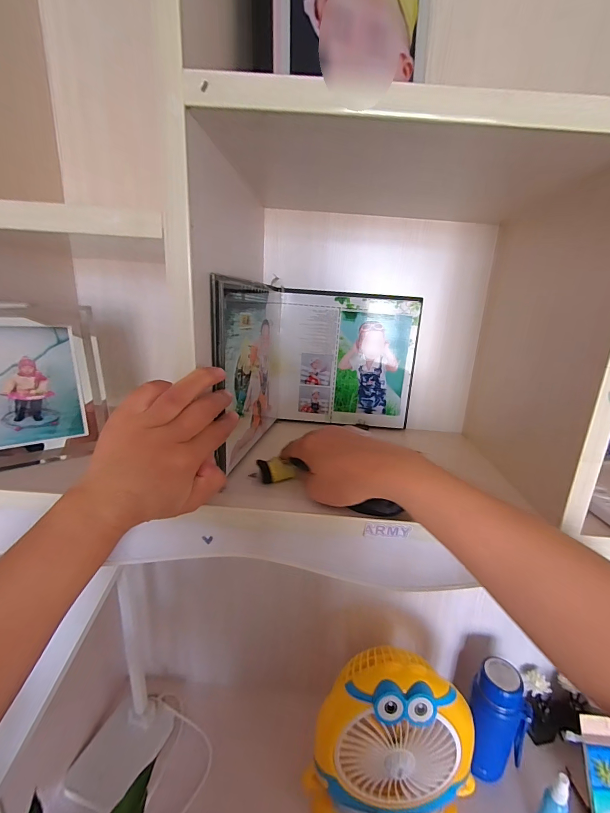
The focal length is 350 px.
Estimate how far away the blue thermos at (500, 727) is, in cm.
58.8
